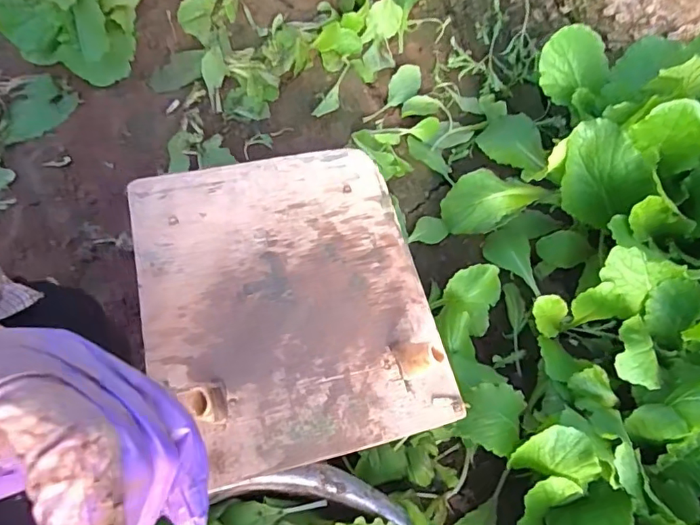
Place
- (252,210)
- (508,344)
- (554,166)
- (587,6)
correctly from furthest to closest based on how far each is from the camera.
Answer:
1. (587,6)
2. (508,344)
3. (554,166)
4. (252,210)

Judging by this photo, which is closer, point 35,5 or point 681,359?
point 681,359

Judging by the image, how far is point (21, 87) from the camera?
82.8cm

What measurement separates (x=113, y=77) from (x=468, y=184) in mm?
586

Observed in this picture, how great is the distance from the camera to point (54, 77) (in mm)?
847

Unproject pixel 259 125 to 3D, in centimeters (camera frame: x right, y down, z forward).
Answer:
(-14.3, -21.7, 82.7)

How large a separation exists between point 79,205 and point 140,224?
28.9cm

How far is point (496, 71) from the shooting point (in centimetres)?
81.0

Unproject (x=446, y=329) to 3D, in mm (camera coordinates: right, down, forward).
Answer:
(115, 80, 612)

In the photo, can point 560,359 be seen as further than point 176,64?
No

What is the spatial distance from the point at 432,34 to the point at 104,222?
59.4 cm

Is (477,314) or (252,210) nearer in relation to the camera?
(252,210)

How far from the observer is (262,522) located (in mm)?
508

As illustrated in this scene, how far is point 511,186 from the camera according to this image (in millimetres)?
692

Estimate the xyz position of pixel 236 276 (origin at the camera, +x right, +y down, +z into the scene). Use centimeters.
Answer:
(-11.1, 1.4, 51.2)

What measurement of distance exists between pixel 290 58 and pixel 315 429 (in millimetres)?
611

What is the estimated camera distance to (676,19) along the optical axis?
73.5 cm

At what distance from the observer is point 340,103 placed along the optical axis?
0.835 m

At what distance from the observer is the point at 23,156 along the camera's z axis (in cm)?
79.1

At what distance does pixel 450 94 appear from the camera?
32.93 inches

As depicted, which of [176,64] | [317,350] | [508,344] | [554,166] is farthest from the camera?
[176,64]

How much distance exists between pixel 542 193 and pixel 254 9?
1.986ft

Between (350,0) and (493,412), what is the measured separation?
2.268ft
